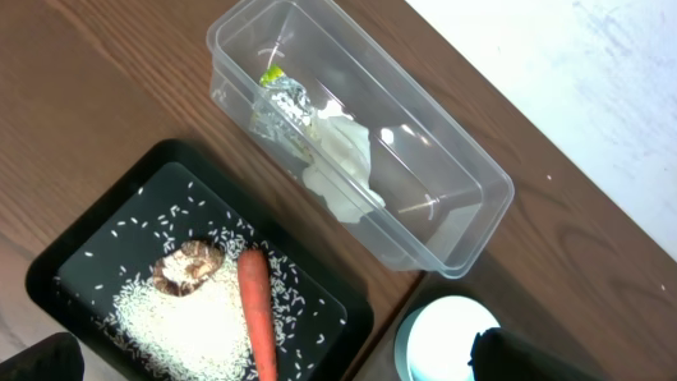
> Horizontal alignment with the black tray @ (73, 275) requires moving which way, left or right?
left
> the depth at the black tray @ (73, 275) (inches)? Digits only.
14.6
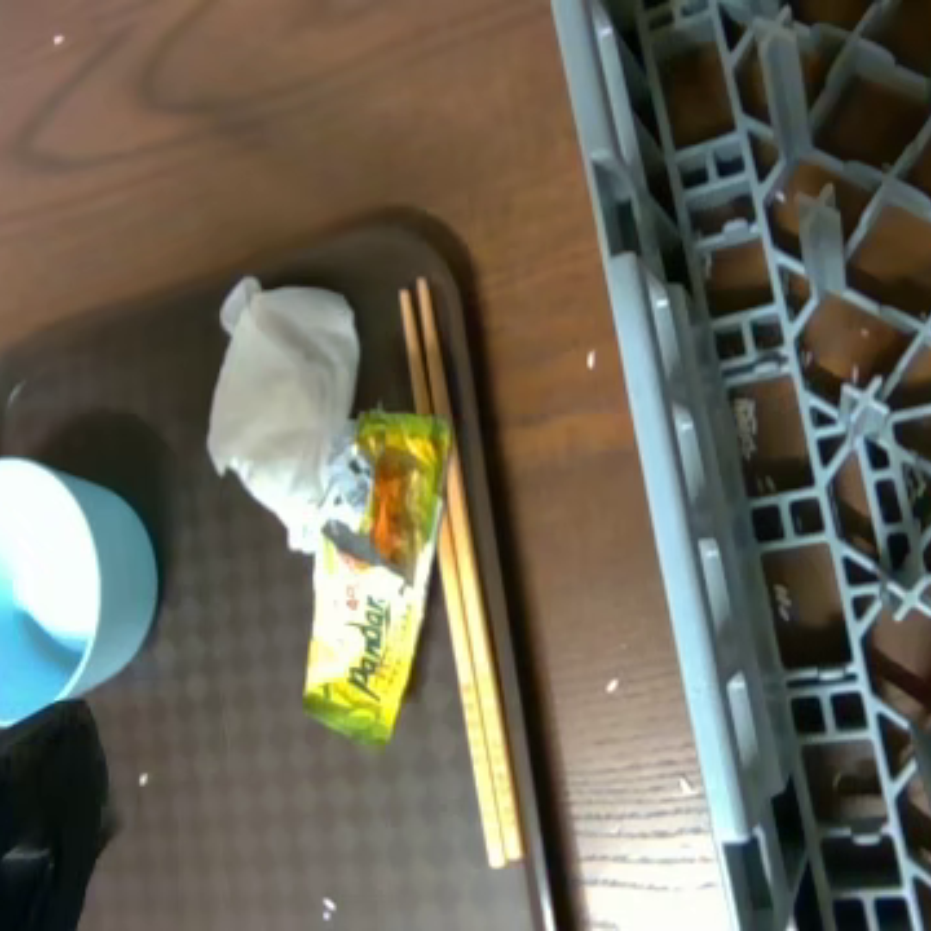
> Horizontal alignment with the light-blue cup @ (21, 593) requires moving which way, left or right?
left
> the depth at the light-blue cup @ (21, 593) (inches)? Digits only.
16.8
